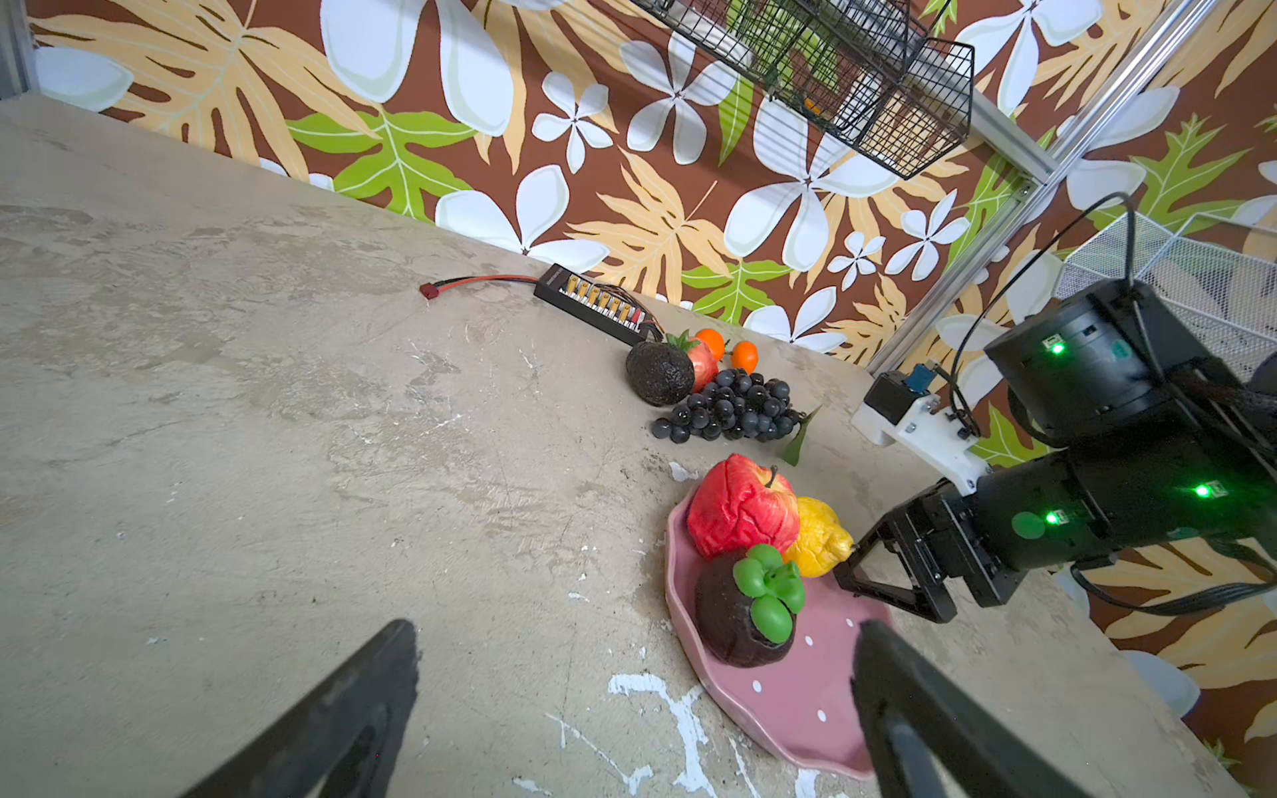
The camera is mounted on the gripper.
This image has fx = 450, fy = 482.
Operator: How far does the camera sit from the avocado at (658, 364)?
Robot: Maybe 422 mm.
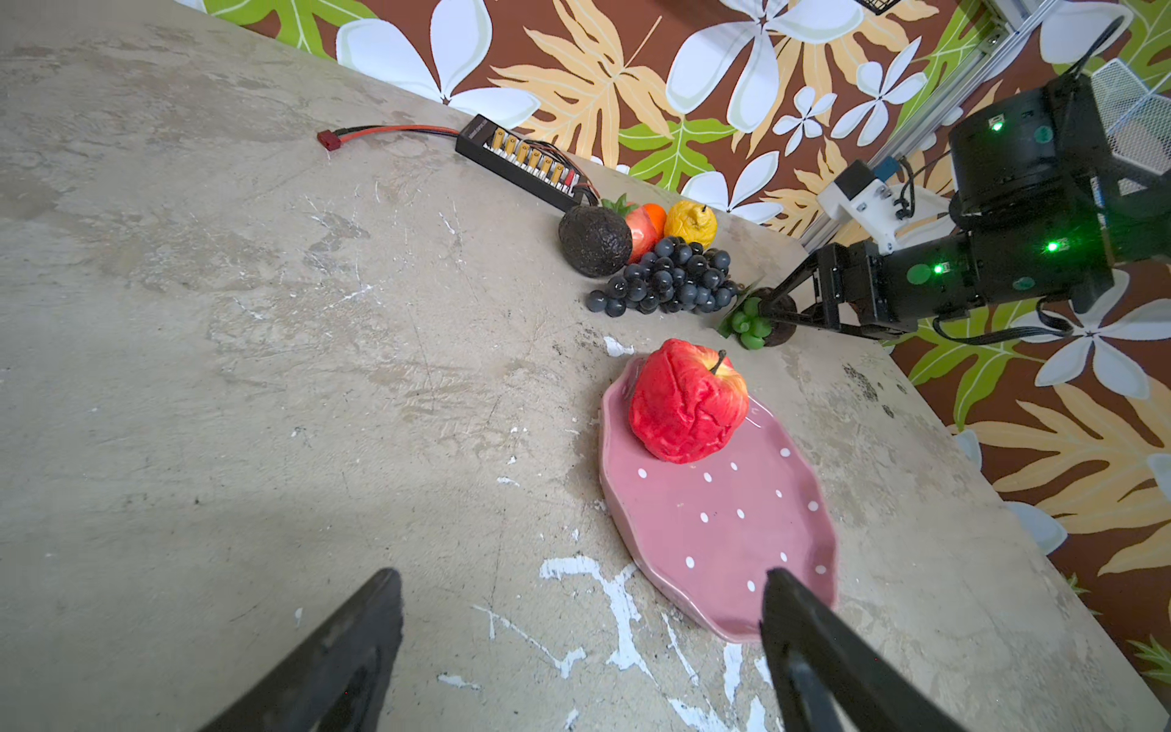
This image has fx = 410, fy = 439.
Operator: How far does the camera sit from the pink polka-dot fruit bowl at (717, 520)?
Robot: Maybe 276 mm.
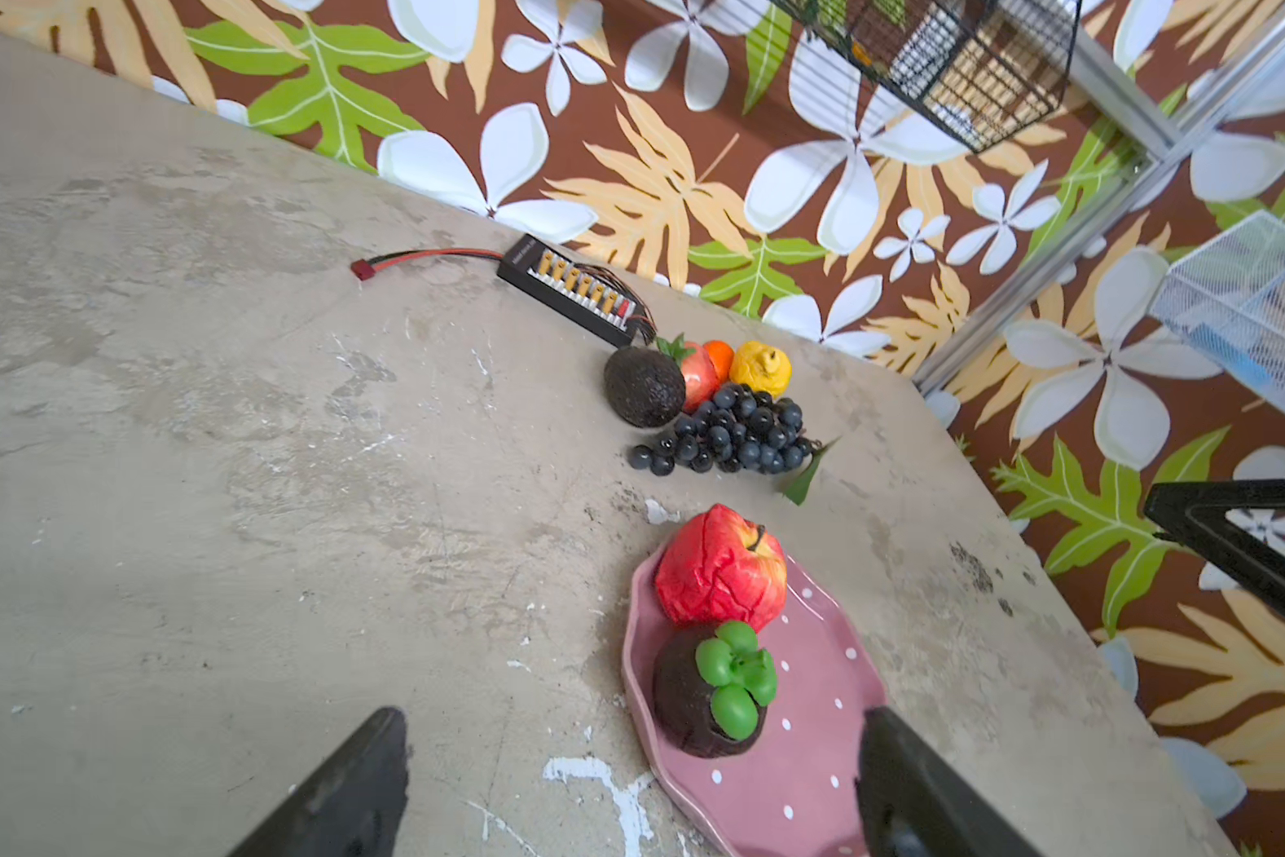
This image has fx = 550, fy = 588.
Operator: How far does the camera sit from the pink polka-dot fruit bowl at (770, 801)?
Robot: Maybe 296 mm.
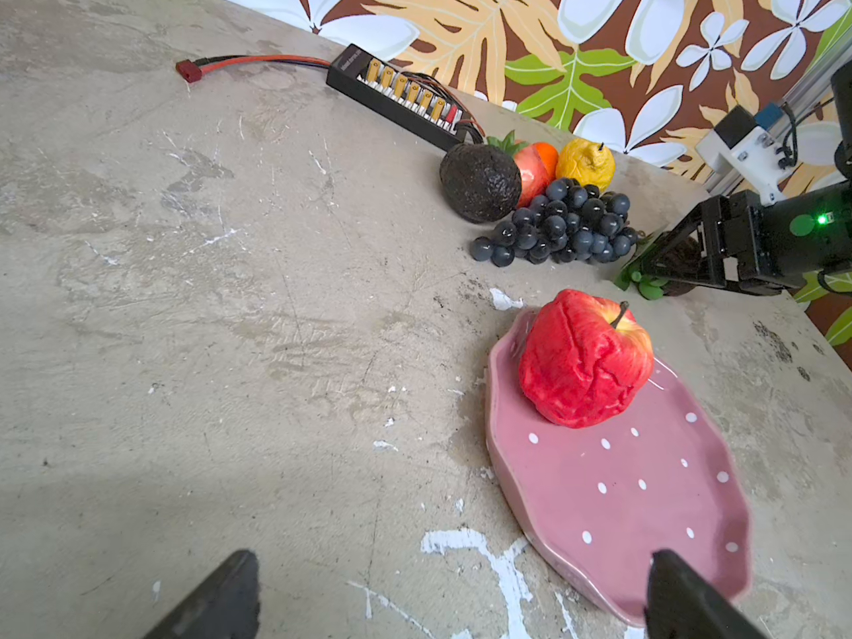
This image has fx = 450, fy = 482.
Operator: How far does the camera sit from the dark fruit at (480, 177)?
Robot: Maybe 347 mm.
